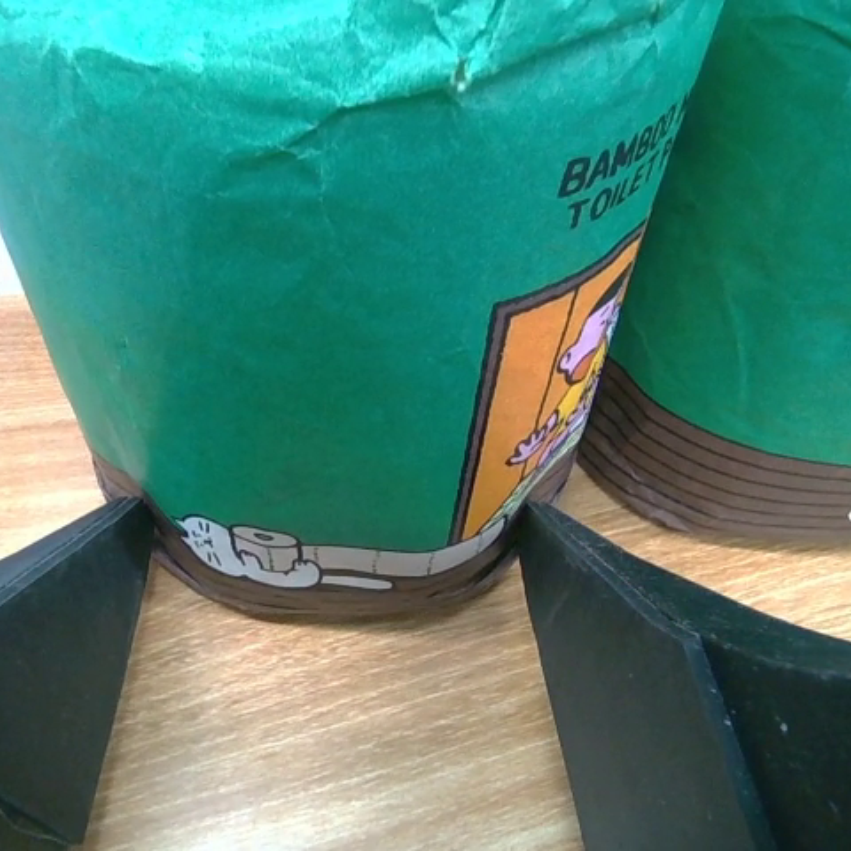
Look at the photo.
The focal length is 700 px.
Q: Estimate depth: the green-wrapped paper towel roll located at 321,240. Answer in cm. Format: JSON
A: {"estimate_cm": 7.2}
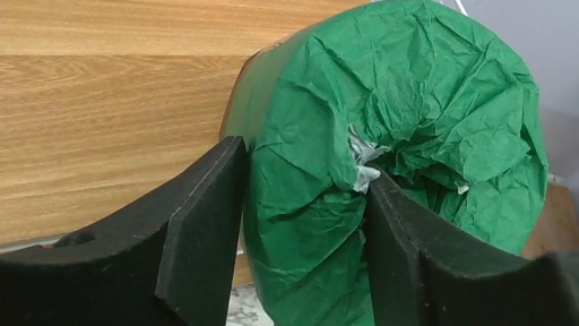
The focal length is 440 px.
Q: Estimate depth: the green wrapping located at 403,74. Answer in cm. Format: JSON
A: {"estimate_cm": 12.6}
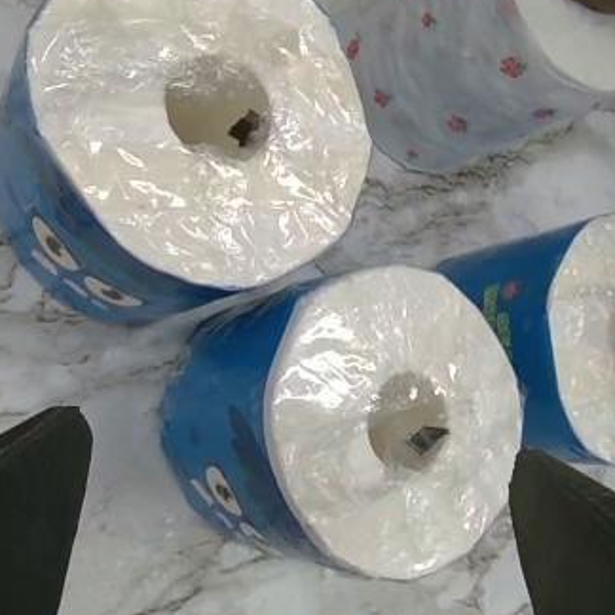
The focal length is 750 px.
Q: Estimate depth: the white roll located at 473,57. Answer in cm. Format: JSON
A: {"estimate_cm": 30.8}
